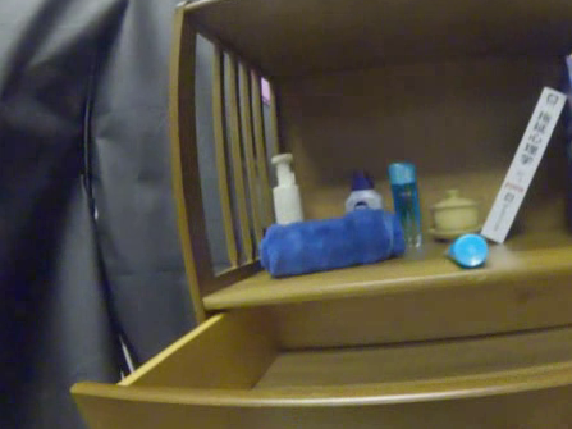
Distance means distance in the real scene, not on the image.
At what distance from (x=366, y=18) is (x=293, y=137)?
0.947ft

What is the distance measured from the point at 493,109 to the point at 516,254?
38.1cm

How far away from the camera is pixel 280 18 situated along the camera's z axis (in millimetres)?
507

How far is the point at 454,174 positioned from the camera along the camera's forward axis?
0.661 metres

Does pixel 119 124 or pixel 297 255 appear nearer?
pixel 297 255

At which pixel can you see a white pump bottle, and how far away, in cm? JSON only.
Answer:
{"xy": [286, 190], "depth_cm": 65.9}

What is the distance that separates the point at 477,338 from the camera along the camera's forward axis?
0.426 meters

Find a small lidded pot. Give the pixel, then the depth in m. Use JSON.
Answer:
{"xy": [457, 210], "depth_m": 0.563}

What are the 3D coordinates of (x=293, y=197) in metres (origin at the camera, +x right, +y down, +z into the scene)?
(0.011, -0.030, 0.661)

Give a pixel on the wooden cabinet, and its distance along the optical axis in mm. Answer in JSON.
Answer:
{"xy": [443, 322], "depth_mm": 447}

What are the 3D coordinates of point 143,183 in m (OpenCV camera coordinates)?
(-0.286, -0.078, 0.804)

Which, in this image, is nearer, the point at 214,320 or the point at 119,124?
the point at 214,320

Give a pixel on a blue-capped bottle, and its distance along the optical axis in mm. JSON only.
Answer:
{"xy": [364, 191], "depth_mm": 662}

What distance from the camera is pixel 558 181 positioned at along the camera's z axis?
0.590 m

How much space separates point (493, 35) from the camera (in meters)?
0.547

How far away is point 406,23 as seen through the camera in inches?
20.94

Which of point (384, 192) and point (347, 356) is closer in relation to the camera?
point (347, 356)

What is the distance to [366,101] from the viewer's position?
710mm

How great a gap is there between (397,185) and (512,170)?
0.179m

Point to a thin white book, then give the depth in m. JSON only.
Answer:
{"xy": [522, 164], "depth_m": 0.472}

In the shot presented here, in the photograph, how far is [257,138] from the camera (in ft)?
2.178

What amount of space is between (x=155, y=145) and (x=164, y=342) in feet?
1.439
